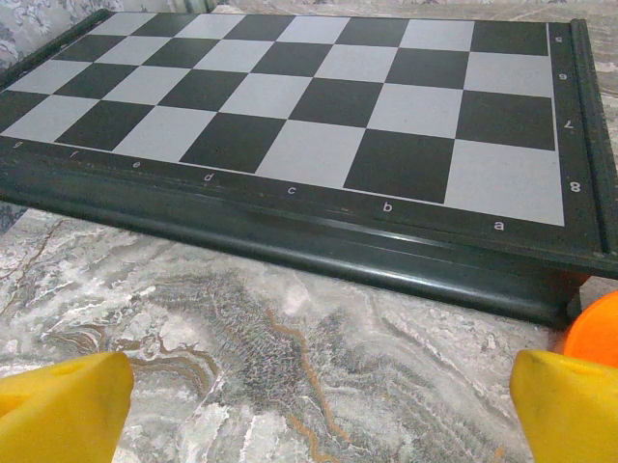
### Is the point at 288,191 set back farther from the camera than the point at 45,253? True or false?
false

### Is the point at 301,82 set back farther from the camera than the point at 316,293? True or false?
true

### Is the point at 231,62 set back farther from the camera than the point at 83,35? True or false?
false

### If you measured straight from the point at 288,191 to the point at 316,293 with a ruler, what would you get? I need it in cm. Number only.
4.9

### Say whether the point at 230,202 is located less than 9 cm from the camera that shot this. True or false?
false

